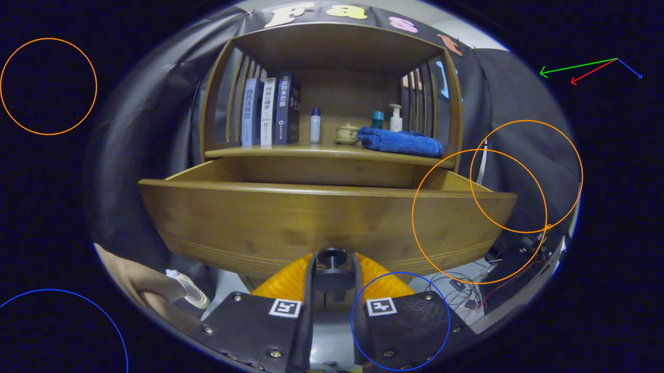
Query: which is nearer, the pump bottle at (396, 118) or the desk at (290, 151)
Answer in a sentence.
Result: Between the desk at (290, 151) and the pump bottle at (396, 118), the nearer to the camera turns out to be the desk.
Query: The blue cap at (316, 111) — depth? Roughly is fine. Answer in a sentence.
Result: The distance from the camera to the blue cap at (316, 111) is 489 mm.
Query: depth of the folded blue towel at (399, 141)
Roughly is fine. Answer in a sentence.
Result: Measured from the camera, the folded blue towel at (399, 141) is 320 mm away.
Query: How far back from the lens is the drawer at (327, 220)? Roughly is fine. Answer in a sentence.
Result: Measured from the camera, the drawer at (327, 220) is 140 mm away.
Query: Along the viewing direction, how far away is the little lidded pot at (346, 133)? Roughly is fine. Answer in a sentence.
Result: From the viewpoint of this photo, the little lidded pot at (346, 133) is 499 mm away.
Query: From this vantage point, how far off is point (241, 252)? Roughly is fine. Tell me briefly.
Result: The camera sees point (241, 252) at a depth of 150 mm.
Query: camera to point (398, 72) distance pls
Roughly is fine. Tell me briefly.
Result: The camera sees point (398, 72) at a depth of 460 mm.
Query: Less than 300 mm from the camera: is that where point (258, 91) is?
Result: Nope.
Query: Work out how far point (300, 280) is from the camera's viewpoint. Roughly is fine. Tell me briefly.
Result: In camera coordinates, point (300, 280) has a depth of 95 mm.
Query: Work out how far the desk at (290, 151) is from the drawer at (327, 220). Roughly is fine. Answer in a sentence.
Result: distance from the desk at (290, 151) to the drawer at (327, 220) is roughly 195 mm
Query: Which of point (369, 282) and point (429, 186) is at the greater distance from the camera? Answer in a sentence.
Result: Between point (369, 282) and point (429, 186), the one lying at greater depth is point (429, 186).
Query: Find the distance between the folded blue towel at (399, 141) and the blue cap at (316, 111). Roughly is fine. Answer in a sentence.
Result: The vector from the folded blue towel at (399, 141) to the blue cap at (316, 111) has a length of 315 mm.
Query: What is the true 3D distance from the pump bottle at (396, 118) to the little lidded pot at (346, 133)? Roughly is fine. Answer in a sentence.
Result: distance from the pump bottle at (396, 118) to the little lidded pot at (346, 133) is roughly 192 mm
